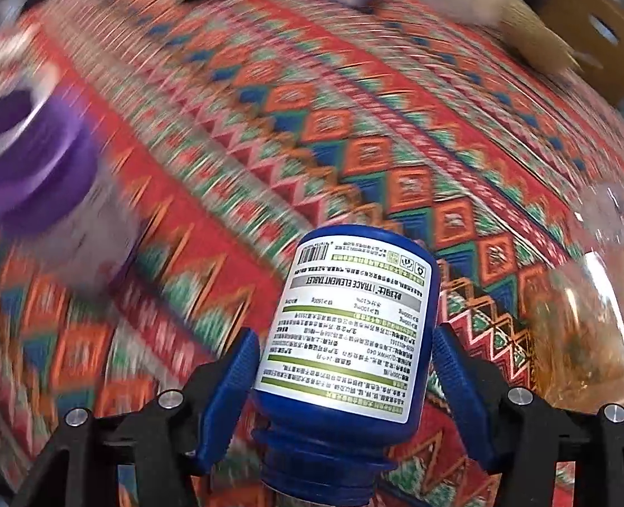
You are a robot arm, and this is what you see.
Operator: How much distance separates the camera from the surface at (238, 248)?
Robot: approx. 177 mm
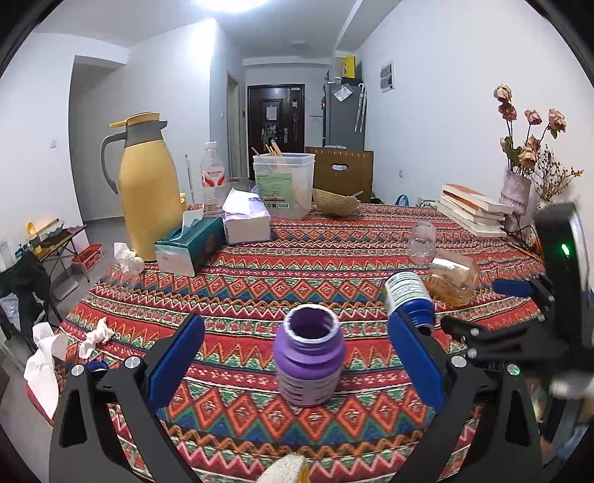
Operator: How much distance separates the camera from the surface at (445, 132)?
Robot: approx. 1116 mm
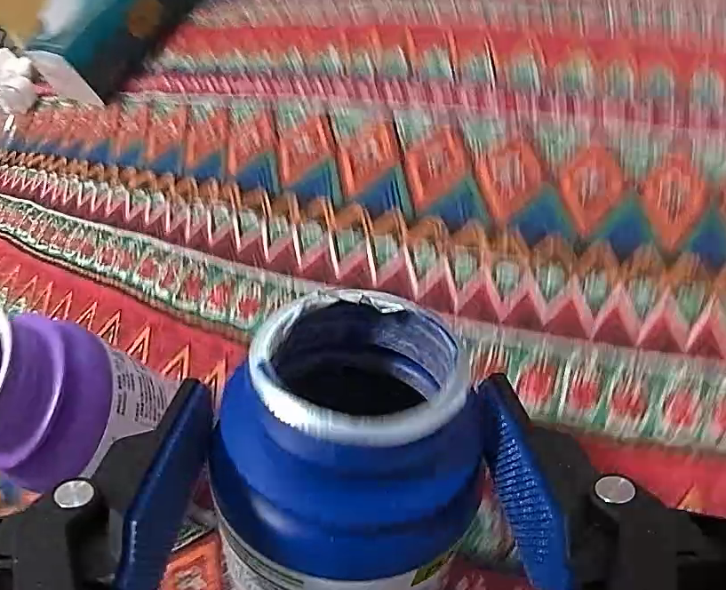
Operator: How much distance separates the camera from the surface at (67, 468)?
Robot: approx. 148 mm
